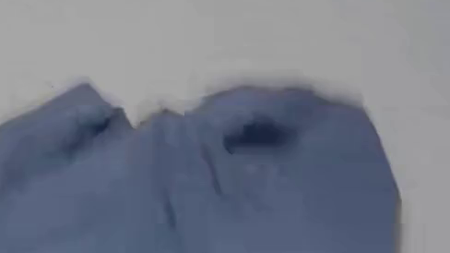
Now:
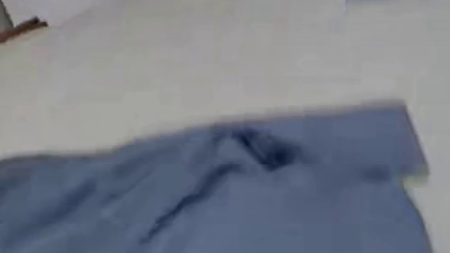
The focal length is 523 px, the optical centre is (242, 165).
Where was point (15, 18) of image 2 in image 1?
out of view
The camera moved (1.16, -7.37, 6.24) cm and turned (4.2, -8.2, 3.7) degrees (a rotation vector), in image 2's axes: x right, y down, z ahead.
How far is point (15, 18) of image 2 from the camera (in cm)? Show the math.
Match in image 1: out of view, so can't triangulate
Depth ≈ 275.1 cm
